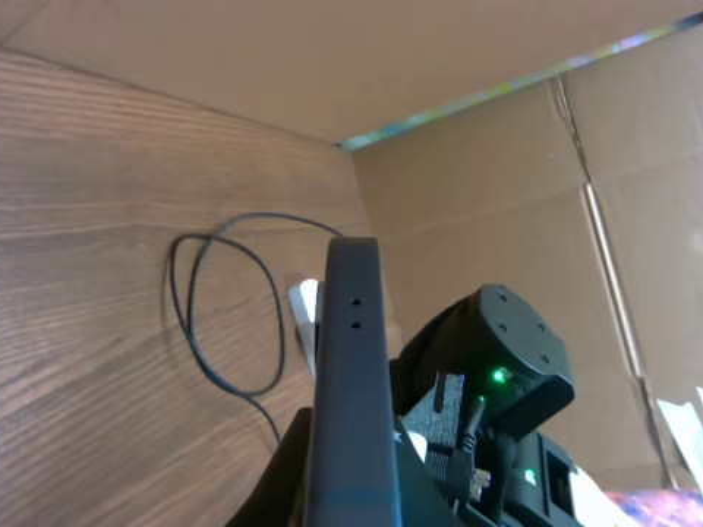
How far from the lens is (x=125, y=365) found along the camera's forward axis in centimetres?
42.0

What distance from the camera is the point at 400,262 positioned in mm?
1045

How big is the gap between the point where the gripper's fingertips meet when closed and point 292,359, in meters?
0.576

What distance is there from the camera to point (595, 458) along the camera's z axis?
92.9 centimetres

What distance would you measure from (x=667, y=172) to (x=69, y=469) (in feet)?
3.164

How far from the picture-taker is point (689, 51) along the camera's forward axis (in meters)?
0.807

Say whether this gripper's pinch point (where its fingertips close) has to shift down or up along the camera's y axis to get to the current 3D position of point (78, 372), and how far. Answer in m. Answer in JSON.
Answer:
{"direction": "down", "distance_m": 0.054}

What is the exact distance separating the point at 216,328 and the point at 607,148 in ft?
2.492

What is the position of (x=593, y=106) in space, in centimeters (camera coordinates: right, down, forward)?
(44.6, -29.0, 86.8)

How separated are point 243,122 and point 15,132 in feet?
1.141

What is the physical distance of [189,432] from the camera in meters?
0.465

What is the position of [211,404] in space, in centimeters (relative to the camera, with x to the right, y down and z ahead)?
(-14.7, 14.9, 50.0)

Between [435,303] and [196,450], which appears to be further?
[435,303]

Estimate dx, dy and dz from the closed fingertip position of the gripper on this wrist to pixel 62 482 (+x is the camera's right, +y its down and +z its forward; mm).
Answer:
(-213, 127, 253)

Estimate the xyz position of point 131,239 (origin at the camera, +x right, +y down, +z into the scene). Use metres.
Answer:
(-0.214, -0.023, 0.462)

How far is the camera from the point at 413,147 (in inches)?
39.32

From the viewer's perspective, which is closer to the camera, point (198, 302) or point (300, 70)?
point (198, 302)

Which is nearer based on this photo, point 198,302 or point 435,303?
point 198,302

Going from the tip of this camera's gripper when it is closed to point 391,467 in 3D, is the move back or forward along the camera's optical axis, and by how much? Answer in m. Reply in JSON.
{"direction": "back", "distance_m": 0.029}

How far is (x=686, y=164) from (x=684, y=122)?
0.074m

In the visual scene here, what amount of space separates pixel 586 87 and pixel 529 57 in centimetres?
16.8

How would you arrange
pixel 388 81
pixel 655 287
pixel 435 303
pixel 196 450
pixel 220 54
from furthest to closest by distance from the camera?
pixel 435 303, pixel 655 287, pixel 388 81, pixel 220 54, pixel 196 450

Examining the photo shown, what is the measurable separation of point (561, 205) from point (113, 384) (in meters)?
0.811

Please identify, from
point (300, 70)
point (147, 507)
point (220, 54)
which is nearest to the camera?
point (147, 507)

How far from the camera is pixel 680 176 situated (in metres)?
0.829

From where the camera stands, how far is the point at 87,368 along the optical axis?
15.26 inches

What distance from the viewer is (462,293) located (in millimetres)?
992
